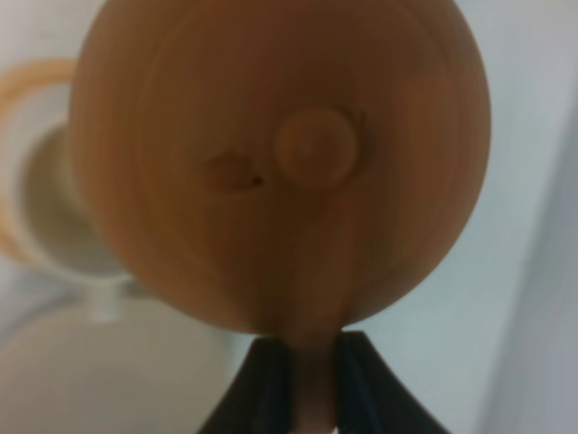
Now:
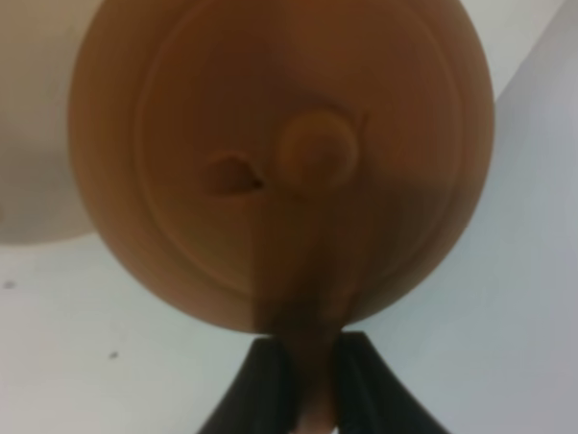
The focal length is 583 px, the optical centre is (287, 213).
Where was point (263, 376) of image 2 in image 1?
on the gripper
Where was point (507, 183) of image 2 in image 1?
[540, 361]
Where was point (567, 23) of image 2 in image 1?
[539, 210]
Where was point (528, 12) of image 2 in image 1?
[486, 216]
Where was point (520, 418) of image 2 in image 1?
out of view
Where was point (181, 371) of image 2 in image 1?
out of view
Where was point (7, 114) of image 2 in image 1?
[35, 421]
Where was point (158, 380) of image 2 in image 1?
out of view
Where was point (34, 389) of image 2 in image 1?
out of view
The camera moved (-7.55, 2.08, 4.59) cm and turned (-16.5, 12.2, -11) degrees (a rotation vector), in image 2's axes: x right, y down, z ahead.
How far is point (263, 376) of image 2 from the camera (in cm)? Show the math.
Same point in image 1: it moves with the camera, so can't triangulate
Depth by eye: about 9.7 cm
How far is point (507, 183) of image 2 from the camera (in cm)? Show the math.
Same point in image 1: (540, 361)
Lens distortion: small
With the camera's turn undone = (540, 361) rotated by (16.5, -12.2, 11) degrees = (383, 216)
Disparity in x = 383 - 507 = -124 px
Pixels from centre = 383 - 287 = 96 px
Depth = (focal length * move right - pixels from centre * move ahead) / disparity = (583 * (-7.55) - 96 * 4.59) / (-124) = (-4401.65 - 440.64) / (-124) = -4842.29 / (-124) = 39.1 cm
